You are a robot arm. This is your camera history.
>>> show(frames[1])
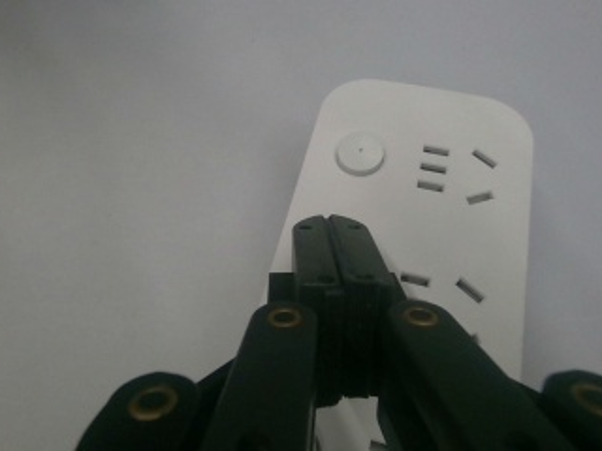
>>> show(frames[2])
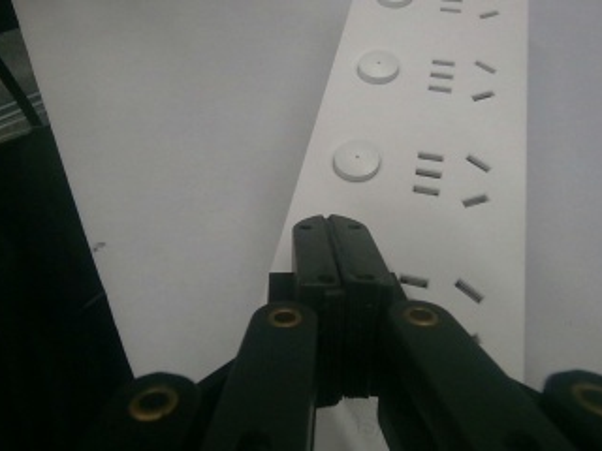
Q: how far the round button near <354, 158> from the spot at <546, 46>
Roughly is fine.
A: 14 cm
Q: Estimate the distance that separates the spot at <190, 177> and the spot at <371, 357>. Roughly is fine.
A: 12 cm
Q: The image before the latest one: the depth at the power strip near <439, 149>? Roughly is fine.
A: 13 cm
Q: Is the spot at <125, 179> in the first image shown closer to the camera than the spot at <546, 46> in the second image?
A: yes
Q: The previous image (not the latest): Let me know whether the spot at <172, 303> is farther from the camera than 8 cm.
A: yes
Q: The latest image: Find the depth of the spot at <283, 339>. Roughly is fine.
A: 6 cm
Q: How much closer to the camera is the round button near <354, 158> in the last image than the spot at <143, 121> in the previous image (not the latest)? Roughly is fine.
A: 5 cm
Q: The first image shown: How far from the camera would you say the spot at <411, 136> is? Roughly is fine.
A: 13 cm
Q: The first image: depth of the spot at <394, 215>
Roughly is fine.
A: 12 cm
